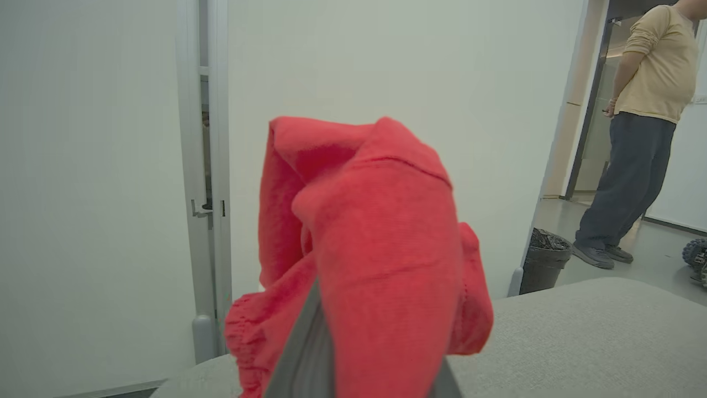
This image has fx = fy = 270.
What distance separates the black bin from the camera? Tell me briefly.
Answer: It's 1058 millimeters away.
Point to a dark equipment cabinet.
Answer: I can't tell, because I don't see any dark equipment cabinet.
Along the viewing direction, how far away is the spot at 153,141? Tell me briefly.
Answer: The camera is 499 millimeters from the spot at 153,141.
Am I right that the spot at 275,21 is closer to the camera than the spot at 533,50, or not?
Answer: yes
